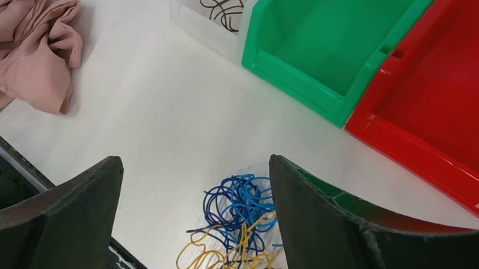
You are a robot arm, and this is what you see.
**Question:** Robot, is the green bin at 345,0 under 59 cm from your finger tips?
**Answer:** Yes

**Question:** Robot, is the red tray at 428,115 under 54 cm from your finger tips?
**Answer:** Yes

